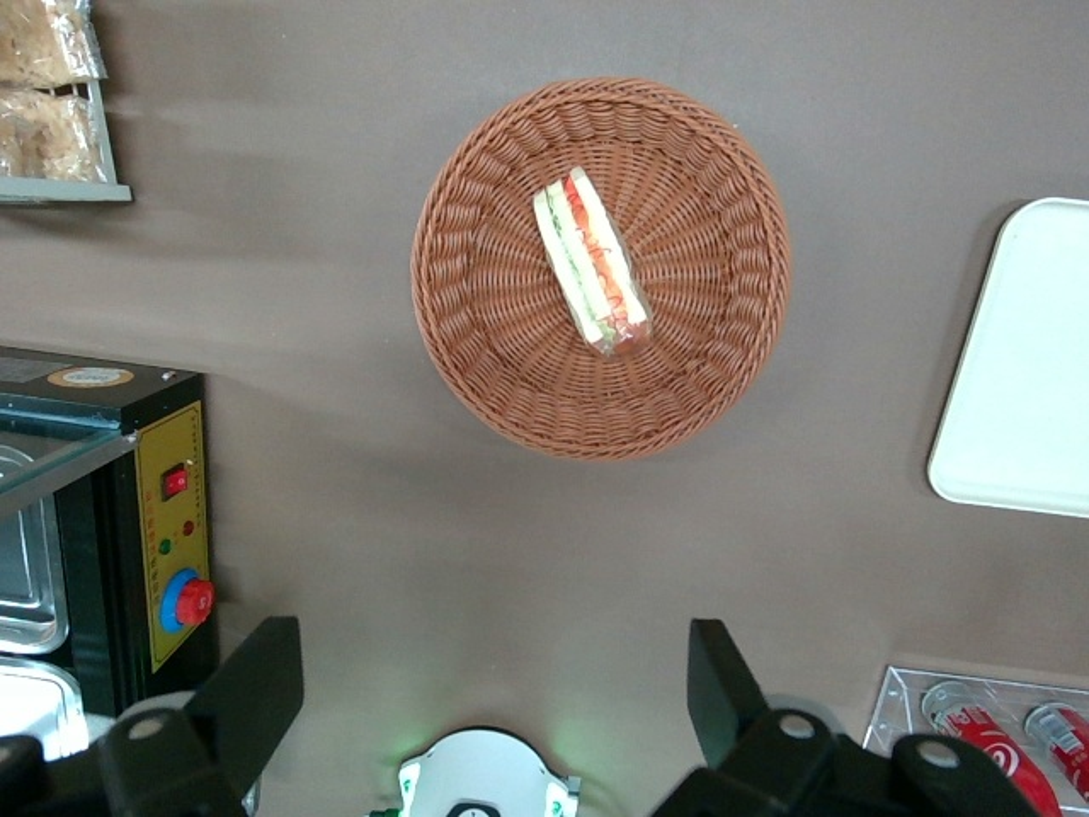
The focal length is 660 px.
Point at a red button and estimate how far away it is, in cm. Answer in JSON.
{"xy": [176, 482], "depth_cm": 58.5}
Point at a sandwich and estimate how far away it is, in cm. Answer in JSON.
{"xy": [591, 261], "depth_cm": 45.2}
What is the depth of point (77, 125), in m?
0.52
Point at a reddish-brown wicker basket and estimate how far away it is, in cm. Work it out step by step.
Location: (713, 341)
Edges: (600, 79), (600, 458)
Size in pixels = 458 - 79 = 379 px
True size ≈ 28.9 cm
Depth = focal length · true size / size in pixels = 660 · 28.9 / 379 = 50.3 cm
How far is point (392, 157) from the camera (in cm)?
54.7
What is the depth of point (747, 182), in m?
0.48
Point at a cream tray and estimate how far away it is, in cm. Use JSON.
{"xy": [1020, 373], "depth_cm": 56.7}
